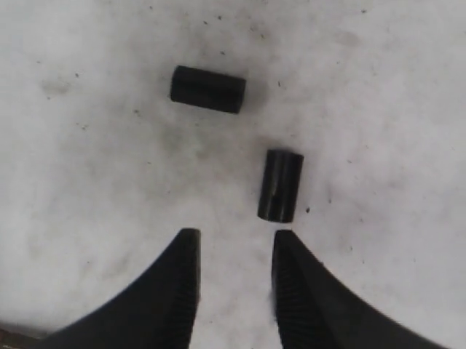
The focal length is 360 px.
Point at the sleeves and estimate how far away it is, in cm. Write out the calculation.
Location: (280, 185)
Opposite edges: (274, 221), (286, 150)
Size in pixels = sqrt((286 - 274)**2 + (221 - 150)**2) = 72 px
Actual size ~ 3.4 cm
Distance from the camera = focal length * actual size / size in pixels = 360 * 3.4 / 72 = 17.0 cm
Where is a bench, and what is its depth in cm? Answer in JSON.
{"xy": [378, 109], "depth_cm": 17.9}
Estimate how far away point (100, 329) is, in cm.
6.3
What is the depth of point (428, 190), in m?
0.182
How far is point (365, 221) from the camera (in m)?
0.183
